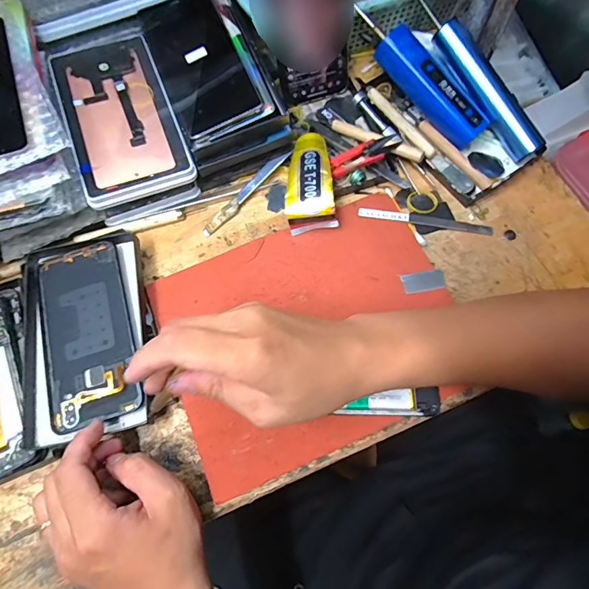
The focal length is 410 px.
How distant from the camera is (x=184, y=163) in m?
0.377

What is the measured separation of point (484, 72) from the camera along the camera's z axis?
396mm

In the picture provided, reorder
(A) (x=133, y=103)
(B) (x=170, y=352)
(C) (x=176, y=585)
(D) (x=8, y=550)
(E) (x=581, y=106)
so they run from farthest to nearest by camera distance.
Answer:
(E) (x=581, y=106)
(A) (x=133, y=103)
(D) (x=8, y=550)
(C) (x=176, y=585)
(B) (x=170, y=352)

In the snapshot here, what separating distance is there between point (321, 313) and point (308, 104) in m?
0.240

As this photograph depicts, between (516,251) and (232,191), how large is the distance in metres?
0.283

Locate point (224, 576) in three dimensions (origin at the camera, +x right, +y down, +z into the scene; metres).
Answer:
(-0.081, 0.325, 0.473)

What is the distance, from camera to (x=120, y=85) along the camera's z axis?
0.400 meters

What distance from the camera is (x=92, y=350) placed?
0.348m

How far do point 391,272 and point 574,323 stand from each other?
14.8cm

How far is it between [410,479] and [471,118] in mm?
392

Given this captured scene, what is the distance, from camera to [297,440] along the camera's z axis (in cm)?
33.5

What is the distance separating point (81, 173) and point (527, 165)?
432 millimetres

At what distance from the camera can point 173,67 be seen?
397 millimetres

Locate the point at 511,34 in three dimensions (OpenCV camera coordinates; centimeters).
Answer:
(31.2, -37.3, 58.9)

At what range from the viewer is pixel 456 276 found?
1.260 feet

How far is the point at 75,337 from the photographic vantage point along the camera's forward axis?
353mm

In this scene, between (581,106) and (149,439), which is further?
(581,106)

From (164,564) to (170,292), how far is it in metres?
0.216

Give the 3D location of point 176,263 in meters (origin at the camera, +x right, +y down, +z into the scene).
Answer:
(-0.114, -0.031, 0.399)

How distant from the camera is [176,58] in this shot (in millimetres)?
396

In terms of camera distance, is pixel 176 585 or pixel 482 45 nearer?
pixel 176 585

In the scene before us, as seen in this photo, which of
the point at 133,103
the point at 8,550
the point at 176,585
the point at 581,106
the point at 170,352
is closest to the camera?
the point at 170,352
